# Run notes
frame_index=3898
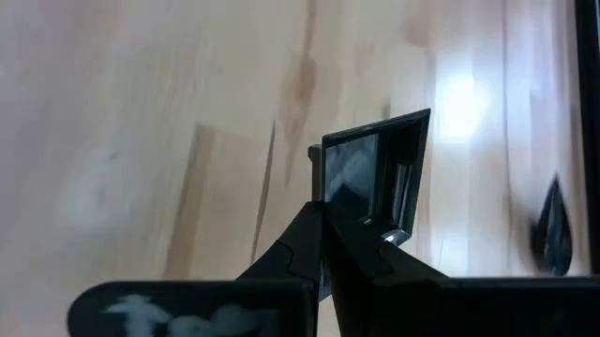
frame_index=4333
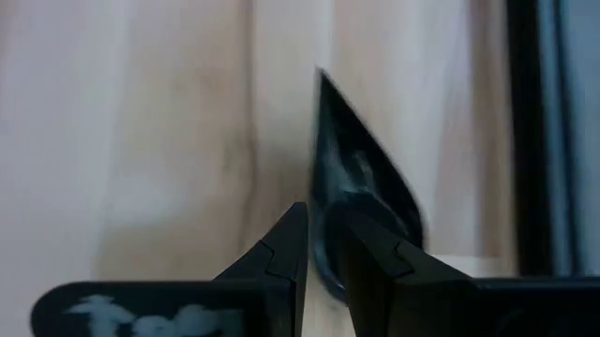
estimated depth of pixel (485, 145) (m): 0.149
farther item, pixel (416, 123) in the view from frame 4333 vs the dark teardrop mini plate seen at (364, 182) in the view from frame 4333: pixel (416, 123) in the view from frame 4333
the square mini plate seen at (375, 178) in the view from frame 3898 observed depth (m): 0.115
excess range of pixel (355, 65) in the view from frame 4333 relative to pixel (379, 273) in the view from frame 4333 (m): 0.077
